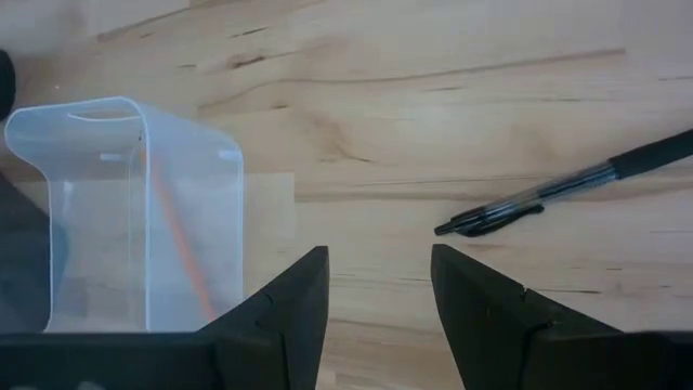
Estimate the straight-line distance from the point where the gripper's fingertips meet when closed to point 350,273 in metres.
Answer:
0.12

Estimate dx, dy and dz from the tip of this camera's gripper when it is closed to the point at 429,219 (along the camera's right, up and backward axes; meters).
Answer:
(0.037, 0.006, -0.095)

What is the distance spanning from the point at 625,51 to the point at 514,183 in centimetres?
7.8

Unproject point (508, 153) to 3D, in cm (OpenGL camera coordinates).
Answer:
(8.5, 2.3, -18.7)

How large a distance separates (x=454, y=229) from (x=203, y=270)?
15.6cm

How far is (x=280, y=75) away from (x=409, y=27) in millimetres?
91

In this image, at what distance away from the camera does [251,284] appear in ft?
0.84

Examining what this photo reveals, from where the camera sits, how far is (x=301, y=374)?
0.243ft

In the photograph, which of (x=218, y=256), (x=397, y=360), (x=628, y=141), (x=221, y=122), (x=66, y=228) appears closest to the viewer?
(x=628, y=141)

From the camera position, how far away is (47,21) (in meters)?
0.35

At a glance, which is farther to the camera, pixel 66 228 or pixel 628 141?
pixel 66 228

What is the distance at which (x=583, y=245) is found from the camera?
0.572 ft

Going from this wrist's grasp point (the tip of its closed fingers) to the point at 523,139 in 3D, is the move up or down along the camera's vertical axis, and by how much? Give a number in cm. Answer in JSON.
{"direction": "up", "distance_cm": 4.9}

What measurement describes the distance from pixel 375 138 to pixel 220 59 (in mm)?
138

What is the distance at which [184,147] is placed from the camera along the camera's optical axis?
200 millimetres

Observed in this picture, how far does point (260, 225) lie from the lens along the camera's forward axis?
25.1cm

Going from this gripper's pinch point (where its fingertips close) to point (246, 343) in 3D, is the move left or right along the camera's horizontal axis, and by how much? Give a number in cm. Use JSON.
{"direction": "left", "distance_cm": 2.3}

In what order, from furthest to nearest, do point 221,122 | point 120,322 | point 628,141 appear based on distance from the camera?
point 120,322 > point 221,122 > point 628,141

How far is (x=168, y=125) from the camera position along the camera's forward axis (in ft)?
0.63

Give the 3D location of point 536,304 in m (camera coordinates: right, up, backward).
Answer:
(0.036, -0.021, -0.067)

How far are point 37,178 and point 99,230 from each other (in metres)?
0.11

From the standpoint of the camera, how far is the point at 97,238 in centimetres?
32.3

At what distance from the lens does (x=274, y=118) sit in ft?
0.80

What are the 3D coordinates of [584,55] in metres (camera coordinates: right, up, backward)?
(0.116, 0.070, -0.172)

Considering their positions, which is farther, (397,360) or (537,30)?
(397,360)

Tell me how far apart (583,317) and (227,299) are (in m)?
0.24

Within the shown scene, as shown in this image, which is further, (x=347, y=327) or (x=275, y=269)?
(x=275, y=269)
